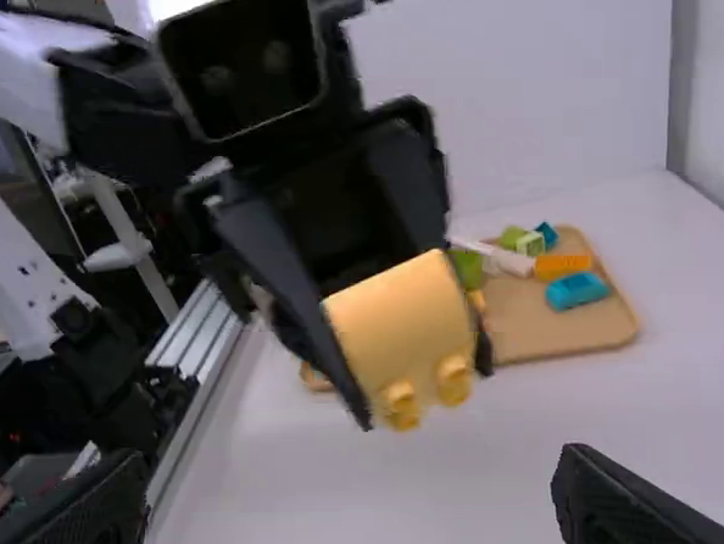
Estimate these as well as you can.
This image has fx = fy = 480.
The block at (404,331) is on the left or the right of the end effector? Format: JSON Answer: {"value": "right"}
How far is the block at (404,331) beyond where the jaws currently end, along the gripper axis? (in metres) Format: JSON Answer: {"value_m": 0.032}
